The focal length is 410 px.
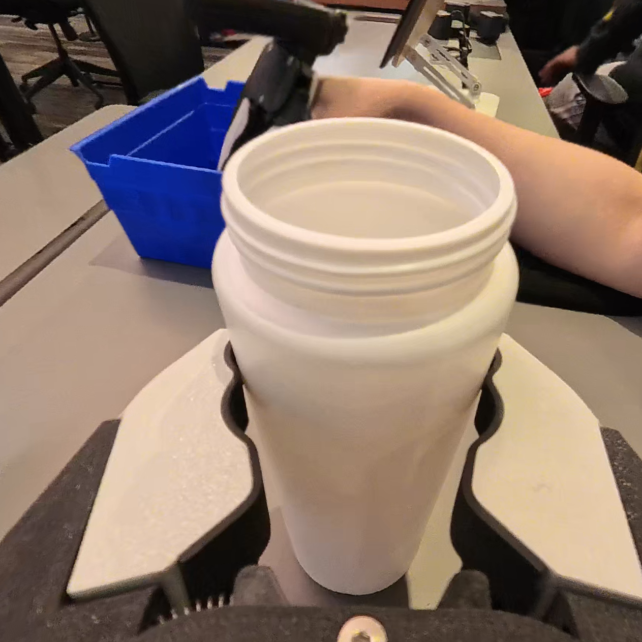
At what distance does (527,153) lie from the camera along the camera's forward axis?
13.81 inches

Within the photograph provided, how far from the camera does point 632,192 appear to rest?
320mm

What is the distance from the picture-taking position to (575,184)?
33.5 centimetres

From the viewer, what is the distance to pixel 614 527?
0.196ft

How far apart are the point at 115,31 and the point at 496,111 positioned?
926 mm

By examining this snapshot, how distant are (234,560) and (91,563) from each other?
21 mm

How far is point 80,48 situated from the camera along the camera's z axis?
3.72m

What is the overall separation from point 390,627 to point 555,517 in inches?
1.38

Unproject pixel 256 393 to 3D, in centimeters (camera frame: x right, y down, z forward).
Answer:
(-1.6, 1.9, 10.7)

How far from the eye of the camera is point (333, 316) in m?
0.08

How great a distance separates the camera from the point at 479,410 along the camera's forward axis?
3.94 inches

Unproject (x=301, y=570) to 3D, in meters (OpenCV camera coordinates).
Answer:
(-0.010, 0.134, 0.210)

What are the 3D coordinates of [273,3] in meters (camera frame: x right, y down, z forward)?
(-0.031, -0.227, 0.325)

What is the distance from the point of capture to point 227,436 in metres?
0.09

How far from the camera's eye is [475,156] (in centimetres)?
9.6
